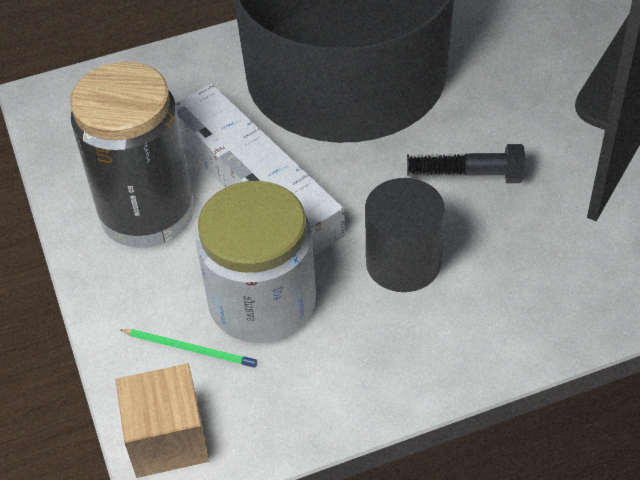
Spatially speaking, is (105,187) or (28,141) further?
(28,141)

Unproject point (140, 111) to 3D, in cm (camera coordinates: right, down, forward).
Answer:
(-13.8, -9.9, 90.7)

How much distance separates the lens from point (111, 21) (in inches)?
91.61

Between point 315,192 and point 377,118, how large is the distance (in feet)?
0.367

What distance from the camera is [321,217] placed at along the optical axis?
97.4 cm

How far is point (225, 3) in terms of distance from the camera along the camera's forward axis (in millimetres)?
2347

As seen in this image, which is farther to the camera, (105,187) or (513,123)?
(513,123)

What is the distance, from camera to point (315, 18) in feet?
3.883

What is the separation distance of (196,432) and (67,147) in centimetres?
36.3

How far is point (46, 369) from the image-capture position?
5.960 feet

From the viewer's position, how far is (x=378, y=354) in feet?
3.060

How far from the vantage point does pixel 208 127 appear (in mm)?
1044

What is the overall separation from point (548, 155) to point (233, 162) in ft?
0.928

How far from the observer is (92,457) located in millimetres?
1717

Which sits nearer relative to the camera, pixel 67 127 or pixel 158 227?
pixel 158 227

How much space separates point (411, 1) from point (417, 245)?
0.337 meters

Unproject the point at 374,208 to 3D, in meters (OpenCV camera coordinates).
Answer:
(0.043, -0.025, 0.936)

